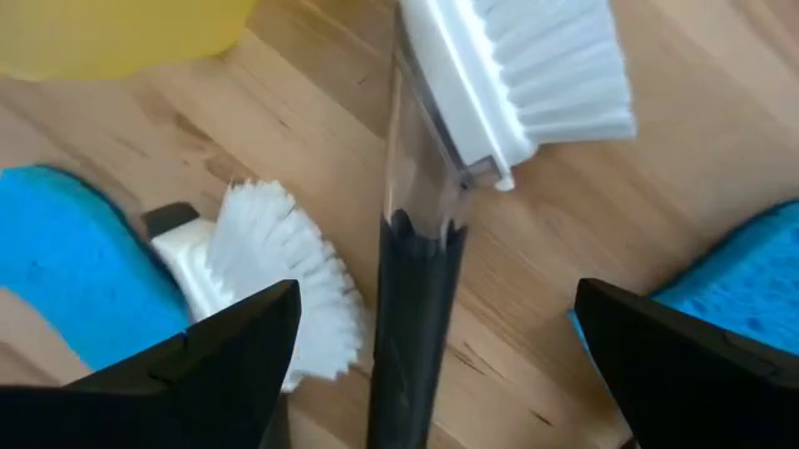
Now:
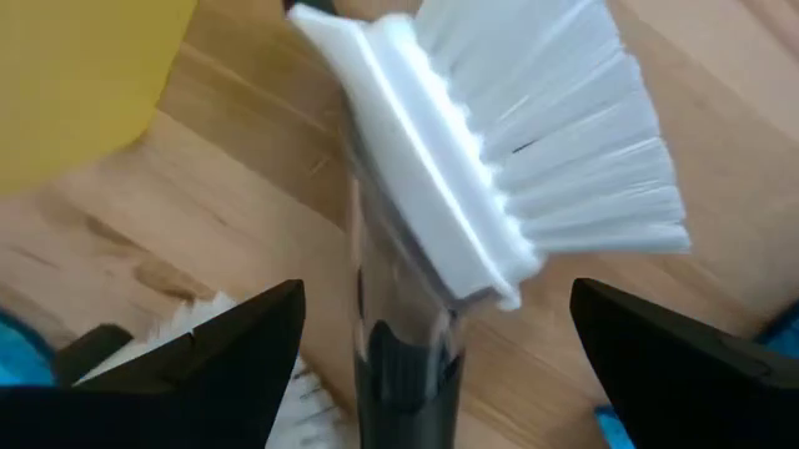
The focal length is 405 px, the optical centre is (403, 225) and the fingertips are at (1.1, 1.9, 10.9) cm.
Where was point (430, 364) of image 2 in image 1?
[441, 230]
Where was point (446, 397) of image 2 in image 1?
[450, 257]
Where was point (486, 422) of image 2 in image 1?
[476, 315]
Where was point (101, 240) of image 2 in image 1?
[185, 134]
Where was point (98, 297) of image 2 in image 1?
[175, 183]
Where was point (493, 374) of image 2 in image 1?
[487, 272]
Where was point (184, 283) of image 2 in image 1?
[245, 175]
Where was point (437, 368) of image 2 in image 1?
[446, 233]
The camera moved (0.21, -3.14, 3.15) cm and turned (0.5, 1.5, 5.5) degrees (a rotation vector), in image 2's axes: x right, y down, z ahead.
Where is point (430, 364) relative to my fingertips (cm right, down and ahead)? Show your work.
In image 1: (441, 230)
Lens distortion: small
With the camera's turn undone = (441, 230) rotated by (-0.5, -1.5, -5.5) degrees = (431, 230)
Shift in y = 230 - 364 = -134 px
Pixels from centre = 230 - 225 = 5 px
Depth = (focal length * move down - pixels from centre * move ahead) / shift = (405 * (-3.14) - 5 * 3.15) / (-134) = (-1271.7 - 15.75) / (-134) = -1287.45 / (-134) = 9.6 cm
Right of the camera = (x - centre x) * depth / focal length = (430 - 403) * 9.6 / 405 = 0.6 cm
Down from the camera = (y - centre y) * depth / focal length = (364 - 225) * 9.6 / 405 = 3.3 cm
Offset = (right, down, depth) - fingertips = (0.6, 3.3, 9.6) - (1.1, 1.9, 10.9) = (-0.5, 1.4, -1.3) cm
If I closed now, would that point be between the fingertips? yes
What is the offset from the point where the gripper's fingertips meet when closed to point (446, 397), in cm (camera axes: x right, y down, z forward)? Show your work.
In image 1: (450, 257)
Lens distortion: small
With the camera's turn undone = (450, 257) rotated by (-0.5, -1.5, -5.5) degrees = (442, 256)
Shift in y = 256 - 397 = -141 px
Pixels from centre = 256 - 225 = 31 px
Depth = (focal length * move down - pixels from centre * move ahead) / shift = (405 * (-3.14) - 31 * 3.15) / (-141) = (-1271.7 - 97.65) / (-141) = -1369.35 / (-141) = 9.7 cm
Right of the camera = (x - centre x) * depth / focal length = (446 - 403) * 9.7 / 405 = 1.0 cm
Down from the camera = (y - centre y) * depth / focal length = (397 - 225) * 9.7 / 405 = 4.1 cm
Offset = (right, down, depth) - fingertips = (1.0, 4.1, 9.7) - (1.1, 1.9, 10.9) = (-0.1, 2.2, -1.2) cm
If I closed now, would that point be between the fingertips? maybe
